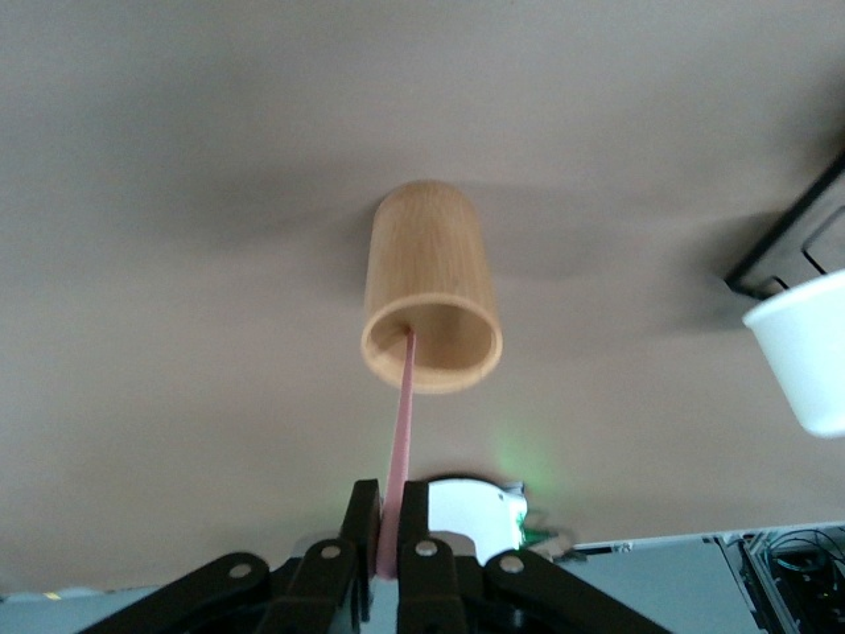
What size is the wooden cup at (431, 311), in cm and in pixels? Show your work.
Actual size ≈ 14.9 cm
Opposite edges: (431, 181), (431, 392)
Apparent size = 392 − 181 = 211 px
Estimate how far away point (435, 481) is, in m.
0.647
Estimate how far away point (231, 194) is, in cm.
36.8
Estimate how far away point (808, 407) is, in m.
0.323
